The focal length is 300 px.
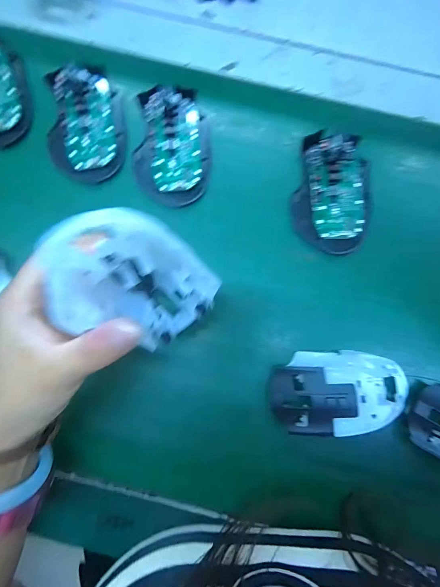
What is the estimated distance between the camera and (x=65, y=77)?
28.8 cm

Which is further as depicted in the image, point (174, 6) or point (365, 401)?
point (174, 6)

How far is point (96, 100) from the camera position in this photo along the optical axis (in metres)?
0.294

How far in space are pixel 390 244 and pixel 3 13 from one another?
469 millimetres

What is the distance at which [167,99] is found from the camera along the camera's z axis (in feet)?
0.952

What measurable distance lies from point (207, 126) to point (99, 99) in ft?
0.358

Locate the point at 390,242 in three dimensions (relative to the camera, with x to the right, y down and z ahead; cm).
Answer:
(19.6, -5.8, 34.9)

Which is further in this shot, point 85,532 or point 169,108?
point 169,108

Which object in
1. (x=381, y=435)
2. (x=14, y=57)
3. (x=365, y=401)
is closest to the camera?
(x=365, y=401)

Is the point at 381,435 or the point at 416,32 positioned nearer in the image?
the point at 381,435

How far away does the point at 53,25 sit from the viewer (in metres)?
0.302

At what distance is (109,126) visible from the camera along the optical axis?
0.966 ft

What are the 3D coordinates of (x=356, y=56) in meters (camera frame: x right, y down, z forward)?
(0.142, -0.246, 0.316)

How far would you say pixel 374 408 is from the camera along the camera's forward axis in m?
0.242

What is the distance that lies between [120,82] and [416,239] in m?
0.350

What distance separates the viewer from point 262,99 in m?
0.310

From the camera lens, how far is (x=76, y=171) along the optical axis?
0.287m

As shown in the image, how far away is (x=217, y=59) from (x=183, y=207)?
164 mm

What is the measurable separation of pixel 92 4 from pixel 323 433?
46.8 centimetres

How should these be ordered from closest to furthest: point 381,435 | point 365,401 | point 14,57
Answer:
1. point 365,401
2. point 381,435
3. point 14,57

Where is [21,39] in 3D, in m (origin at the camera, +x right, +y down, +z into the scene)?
(-0.197, -0.251, 0.297)

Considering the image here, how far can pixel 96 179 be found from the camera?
0.291m

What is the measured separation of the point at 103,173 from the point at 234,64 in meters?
0.176
